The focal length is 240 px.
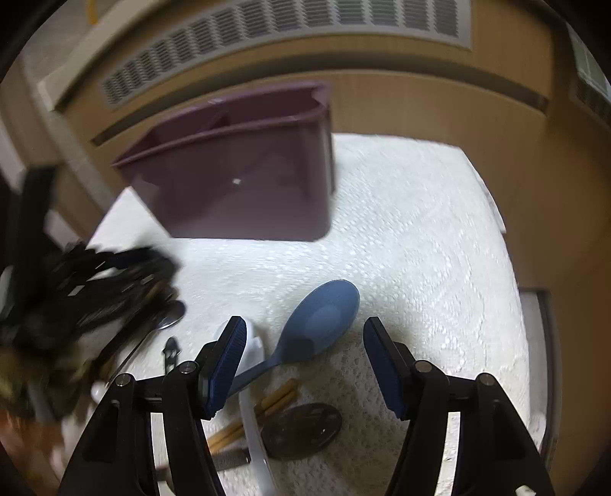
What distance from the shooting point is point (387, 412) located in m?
0.106

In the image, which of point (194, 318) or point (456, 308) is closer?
point (456, 308)

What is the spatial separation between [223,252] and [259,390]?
11.7 cm

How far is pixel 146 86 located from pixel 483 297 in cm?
49.6

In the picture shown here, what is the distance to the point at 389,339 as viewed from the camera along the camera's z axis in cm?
9.1

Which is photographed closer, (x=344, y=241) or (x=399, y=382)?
(x=399, y=382)

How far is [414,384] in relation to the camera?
68 millimetres

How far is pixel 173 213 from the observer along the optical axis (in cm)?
17.6

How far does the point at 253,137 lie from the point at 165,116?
321 mm

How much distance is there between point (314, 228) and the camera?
0.168 m

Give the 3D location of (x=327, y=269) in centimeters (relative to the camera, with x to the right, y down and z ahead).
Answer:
(1.6, 0.7, 16.8)

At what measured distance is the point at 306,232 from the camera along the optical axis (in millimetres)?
171

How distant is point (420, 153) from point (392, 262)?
0.551 ft

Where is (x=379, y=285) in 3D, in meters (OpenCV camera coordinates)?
(0.051, 0.018, 0.153)

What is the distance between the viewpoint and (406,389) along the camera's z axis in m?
0.066

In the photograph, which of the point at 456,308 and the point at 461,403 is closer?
the point at 461,403

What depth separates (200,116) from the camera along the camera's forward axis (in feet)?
0.553

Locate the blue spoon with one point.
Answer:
(325, 316)
